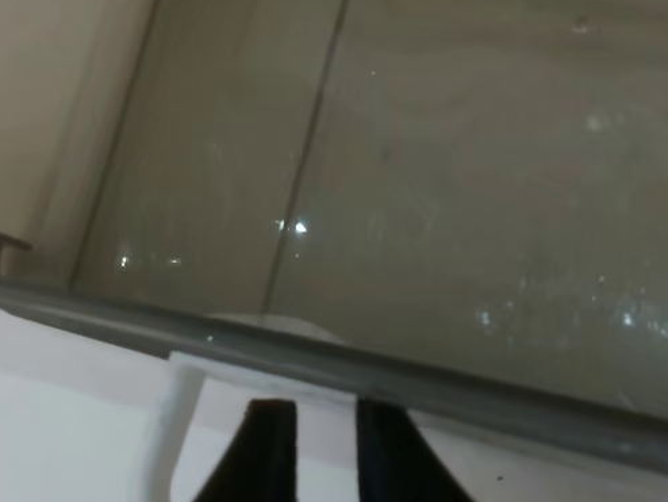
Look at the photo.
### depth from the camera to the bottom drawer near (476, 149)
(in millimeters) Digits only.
221

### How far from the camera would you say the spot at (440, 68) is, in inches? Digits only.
9.0

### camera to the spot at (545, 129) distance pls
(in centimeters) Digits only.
21.6

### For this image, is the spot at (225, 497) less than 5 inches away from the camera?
yes

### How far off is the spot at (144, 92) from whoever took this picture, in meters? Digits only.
0.260

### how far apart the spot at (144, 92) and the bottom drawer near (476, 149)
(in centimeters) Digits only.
10.9

